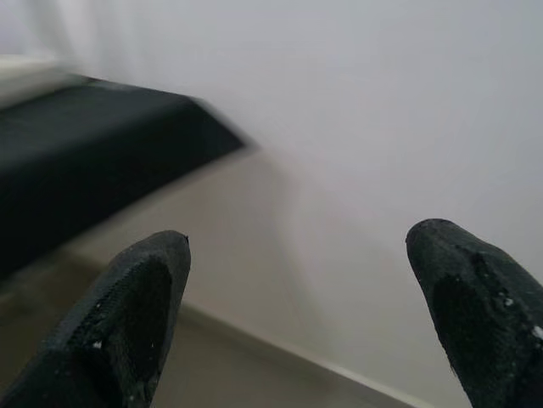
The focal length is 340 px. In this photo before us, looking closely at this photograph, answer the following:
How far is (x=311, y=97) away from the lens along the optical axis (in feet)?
1.570

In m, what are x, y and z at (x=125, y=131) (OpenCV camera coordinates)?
(-0.175, -0.083, 0.410)

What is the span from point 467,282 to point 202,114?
1.526 feet

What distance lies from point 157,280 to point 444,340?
7.0 centimetres

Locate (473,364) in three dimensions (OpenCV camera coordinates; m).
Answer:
(0.042, 0.034, 0.071)

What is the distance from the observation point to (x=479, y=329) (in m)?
0.068

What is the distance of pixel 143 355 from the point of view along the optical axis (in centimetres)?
7.2

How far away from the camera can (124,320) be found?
0.213 feet

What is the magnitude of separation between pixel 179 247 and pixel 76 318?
3.4cm

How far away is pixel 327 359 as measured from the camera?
76.4 centimetres

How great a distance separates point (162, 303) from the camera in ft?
0.264

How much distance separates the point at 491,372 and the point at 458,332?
0.011 meters

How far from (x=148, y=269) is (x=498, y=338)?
0.071m

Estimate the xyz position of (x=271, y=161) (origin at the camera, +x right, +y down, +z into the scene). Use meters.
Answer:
(0.000, -0.063, 0.556)

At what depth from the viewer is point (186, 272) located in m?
0.100

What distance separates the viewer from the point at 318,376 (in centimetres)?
79.9

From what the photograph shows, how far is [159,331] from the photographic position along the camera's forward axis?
79mm
